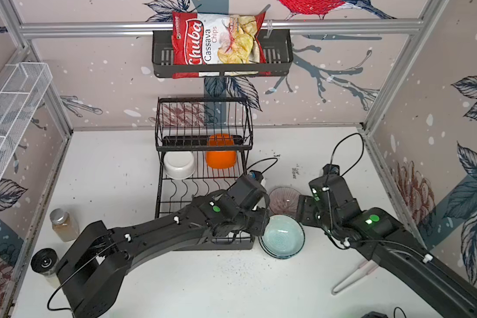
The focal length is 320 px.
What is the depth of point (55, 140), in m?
1.230
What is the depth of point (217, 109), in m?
1.224
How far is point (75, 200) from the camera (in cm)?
103.5
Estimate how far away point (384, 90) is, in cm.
112.9
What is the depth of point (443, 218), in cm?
89.4
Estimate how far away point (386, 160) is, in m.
1.175
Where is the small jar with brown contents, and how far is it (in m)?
(64, 225), 0.878 m
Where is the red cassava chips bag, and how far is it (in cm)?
(204, 45), 88.4 cm
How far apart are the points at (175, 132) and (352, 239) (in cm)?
75.6
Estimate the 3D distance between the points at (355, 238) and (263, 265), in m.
0.395
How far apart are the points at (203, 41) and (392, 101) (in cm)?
73.8
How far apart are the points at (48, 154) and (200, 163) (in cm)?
57.0
